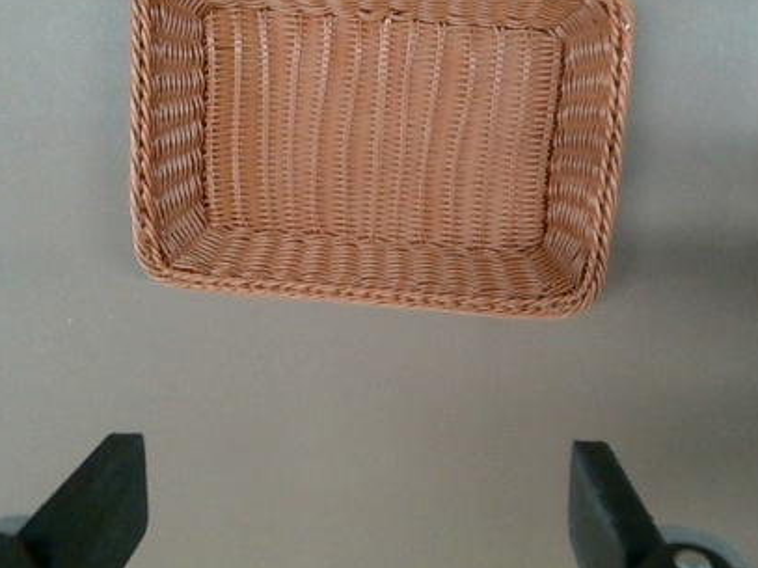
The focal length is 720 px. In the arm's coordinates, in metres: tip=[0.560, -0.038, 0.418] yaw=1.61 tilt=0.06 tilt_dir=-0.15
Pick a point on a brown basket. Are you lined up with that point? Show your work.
Brown basket: pixel (380, 129)
Going straight down, the gripper lands at: (398, 206)
Offset right in the image: about -0.013 m
Offset up in the image: about 0.063 m
Image right, in the arm's axes = (cos(yaw), sin(yaw)) = (cos(1.61), sin(1.61)) = (-0.039, 0.999)
Image up, in the arm's axes = (-sin(yaw), cos(yaw)) = (-0.999, -0.039)
Move = offset right * image right + offset up * image up = -0.013 * (-0.039, 0.999) + 0.063 * (-0.999, -0.039) = (-0.062, -0.015) m
New position = tip + move = (0.560, -0.038) + (-0.062, -0.015) = (0.498, -0.053) m
Distance to move = sqrt((-0.062)^2 + (-0.015)^2) = 0.064 m
Lined up (within 0.02 m)? 0.064 >= 0.02, so no
